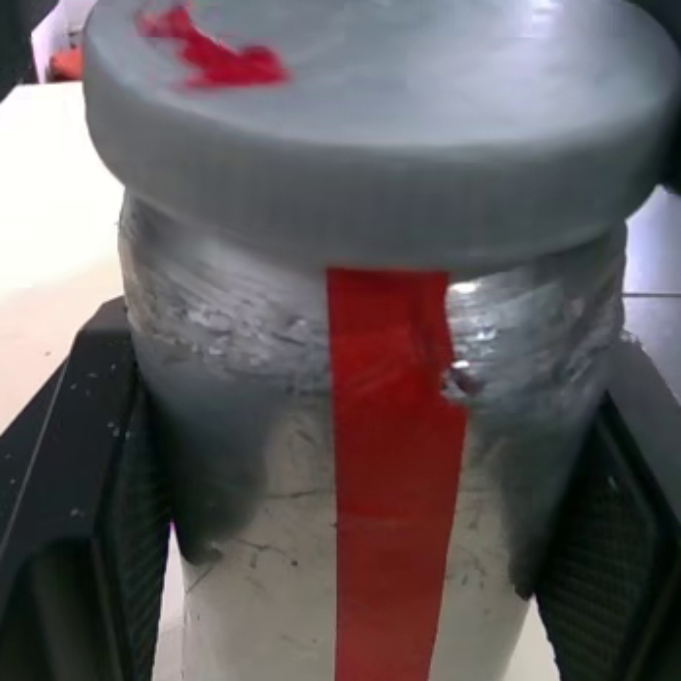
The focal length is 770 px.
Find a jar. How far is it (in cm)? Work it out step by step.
Position in the image: (384, 572)
Edges: (134, 334), (617, 334)
Span in pixels = 617 - 134 = 483 px
Actual span ≈ 4.0 cm
Depth = focal length · actual span / span in pixels = 770 · 4.0 / 483 = 6.4 cm
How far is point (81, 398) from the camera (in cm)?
6.9
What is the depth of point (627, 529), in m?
0.06
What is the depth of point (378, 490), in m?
0.06
